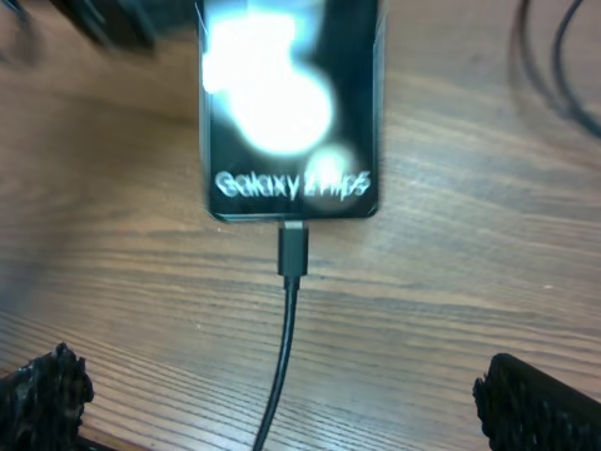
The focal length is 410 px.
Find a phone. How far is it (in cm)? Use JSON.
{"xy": [289, 50], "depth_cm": 15.7}
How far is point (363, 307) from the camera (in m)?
0.32
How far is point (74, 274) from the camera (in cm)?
36.5
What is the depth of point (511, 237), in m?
0.31
